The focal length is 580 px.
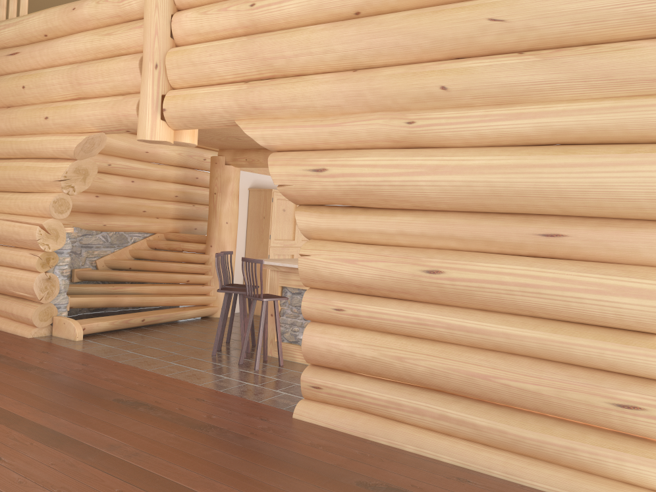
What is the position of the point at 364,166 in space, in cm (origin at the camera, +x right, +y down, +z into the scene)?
(31, -68, 500)

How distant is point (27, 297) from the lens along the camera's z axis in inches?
316

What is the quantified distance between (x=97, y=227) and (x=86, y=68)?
11.3 feet

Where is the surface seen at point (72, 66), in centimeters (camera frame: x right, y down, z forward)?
(-328, -230, 748)

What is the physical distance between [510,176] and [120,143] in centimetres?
772

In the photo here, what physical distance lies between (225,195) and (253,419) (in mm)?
5992

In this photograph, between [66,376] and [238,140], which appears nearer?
[66,376]

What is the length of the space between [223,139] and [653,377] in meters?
7.13

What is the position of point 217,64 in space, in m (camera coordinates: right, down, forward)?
(-1.15, -1.89, 6.06)

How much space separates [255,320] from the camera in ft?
34.5

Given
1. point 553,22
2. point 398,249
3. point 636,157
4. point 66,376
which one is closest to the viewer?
point 636,157

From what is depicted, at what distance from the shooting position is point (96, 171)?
316 inches

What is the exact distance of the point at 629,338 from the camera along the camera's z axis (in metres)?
3.97

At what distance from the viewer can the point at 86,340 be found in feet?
26.0

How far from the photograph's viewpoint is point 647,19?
12.9 ft

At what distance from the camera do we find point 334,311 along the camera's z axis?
520cm

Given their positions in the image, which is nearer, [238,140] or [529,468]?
[529,468]

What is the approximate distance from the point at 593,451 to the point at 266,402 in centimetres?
298

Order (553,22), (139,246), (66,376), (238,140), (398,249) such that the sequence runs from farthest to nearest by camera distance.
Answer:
(139,246) → (238,140) → (66,376) → (398,249) → (553,22)

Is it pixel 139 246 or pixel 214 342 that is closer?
pixel 214 342

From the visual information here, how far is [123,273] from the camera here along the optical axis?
992 centimetres

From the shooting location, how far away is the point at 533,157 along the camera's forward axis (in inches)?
168

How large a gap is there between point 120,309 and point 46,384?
4902 mm
